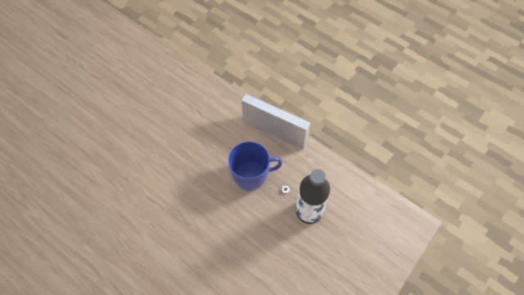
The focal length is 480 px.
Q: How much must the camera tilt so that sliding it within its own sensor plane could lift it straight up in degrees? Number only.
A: 62
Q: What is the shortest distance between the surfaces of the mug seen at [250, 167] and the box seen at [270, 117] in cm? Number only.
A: 8
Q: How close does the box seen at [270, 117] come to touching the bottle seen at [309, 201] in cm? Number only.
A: 13
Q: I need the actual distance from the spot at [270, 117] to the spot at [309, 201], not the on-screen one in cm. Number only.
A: 25
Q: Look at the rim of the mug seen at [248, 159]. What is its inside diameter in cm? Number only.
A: 9
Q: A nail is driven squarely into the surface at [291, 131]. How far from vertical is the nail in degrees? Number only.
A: 90
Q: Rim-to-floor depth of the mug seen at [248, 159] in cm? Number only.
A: 9
